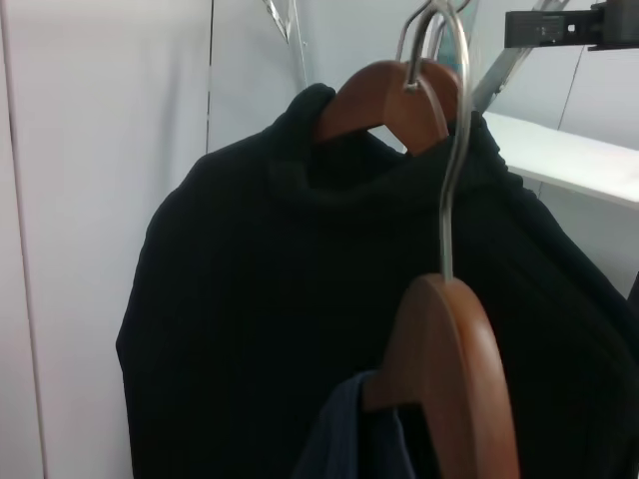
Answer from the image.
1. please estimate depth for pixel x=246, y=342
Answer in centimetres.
51 centimetres
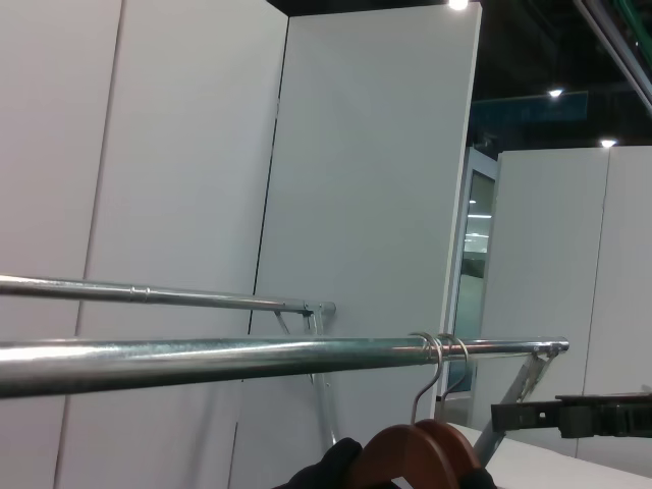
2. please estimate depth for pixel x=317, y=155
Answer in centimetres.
130 centimetres
